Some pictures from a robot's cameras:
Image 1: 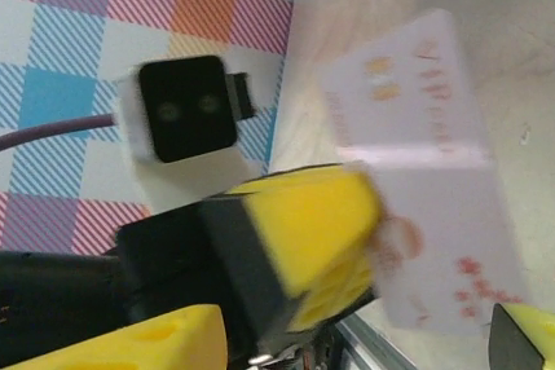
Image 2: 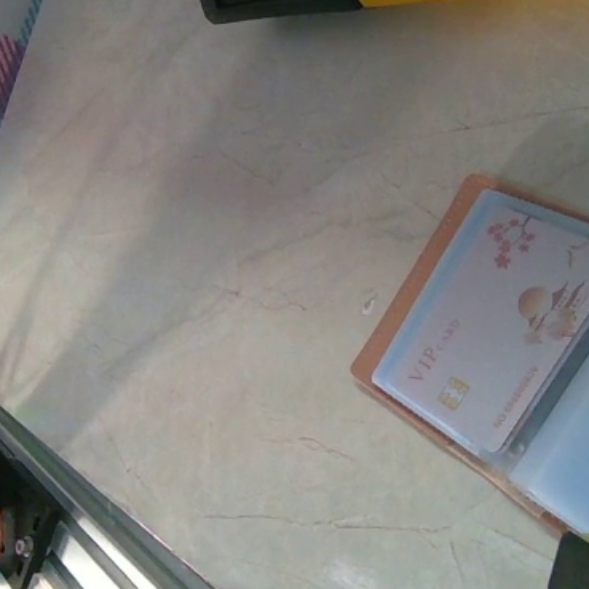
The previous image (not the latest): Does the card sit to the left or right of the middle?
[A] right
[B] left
A
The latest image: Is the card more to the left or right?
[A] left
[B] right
B
